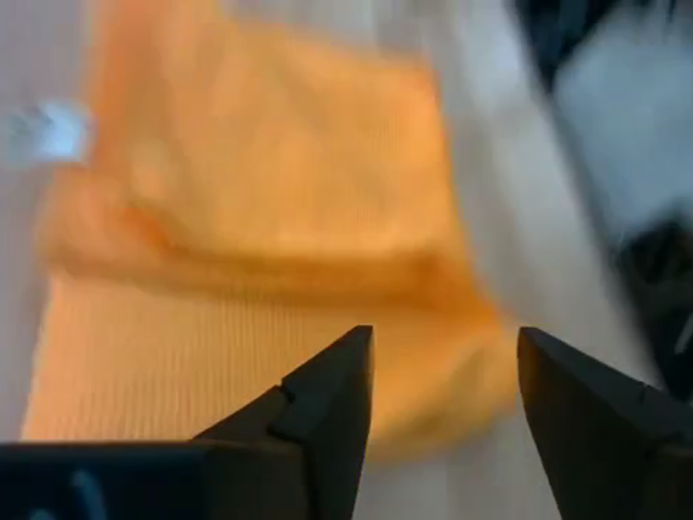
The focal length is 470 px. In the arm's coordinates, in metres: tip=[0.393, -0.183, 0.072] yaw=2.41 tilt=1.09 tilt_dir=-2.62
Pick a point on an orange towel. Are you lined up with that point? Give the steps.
Orange towel: at (250, 226)
Where the gripper would land, going straight down: (346, 418)
Offset right in the image ≈ -0.044 m
Offset up in the image ≈ 0.056 m
Image right, in the arm's axes = (cos(yaw), sin(yaw)) = (cos(2.41), sin(2.41)) = (-0.744, 0.668)
Image up, in the arm's axes = (-sin(yaw), cos(yaw)) = (-0.668, -0.744)
Move = offset right × image right + offset up × image up = -0.044 × (-0.744, 0.668) + 0.056 × (-0.668, -0.744) = (-0.005, -0.071) m
Target = tip + move = (0.393, -0.183) + (-0.005, -0.071) = (0.388, -0.254) m
Distance to move = √((-0.005)² + (-0.071)²) = 0.071 m
Lined up (within 0.02 m)? 0.071 ≥ 0.02, so no
